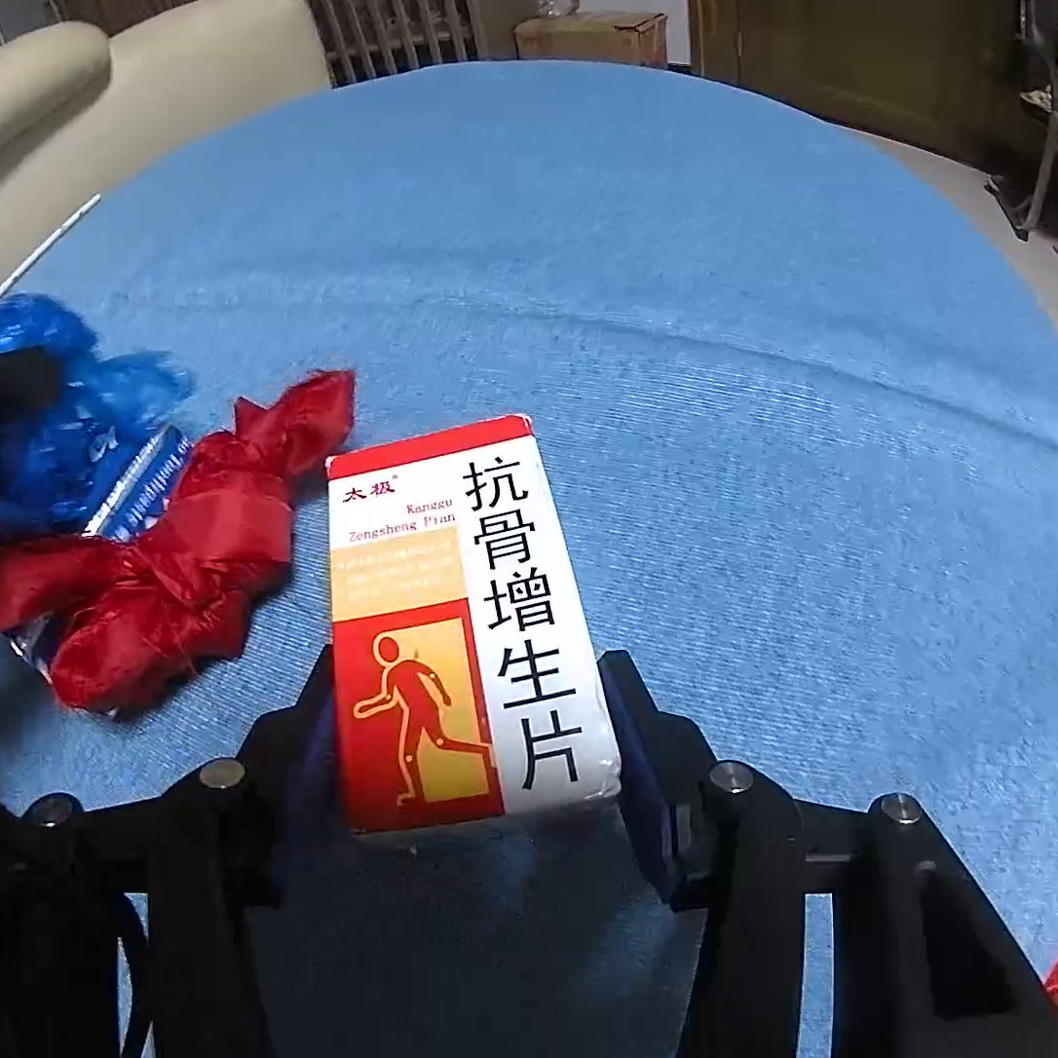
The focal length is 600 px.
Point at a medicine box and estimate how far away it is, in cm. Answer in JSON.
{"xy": [470, 624], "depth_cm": 10.2}
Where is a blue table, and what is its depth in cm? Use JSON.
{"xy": [752, 400], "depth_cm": 18.0}
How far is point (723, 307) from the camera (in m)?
0.209
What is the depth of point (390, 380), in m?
0.218
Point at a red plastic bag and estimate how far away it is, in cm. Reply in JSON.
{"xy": [168, 576], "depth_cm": 13.8}
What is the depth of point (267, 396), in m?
0.227
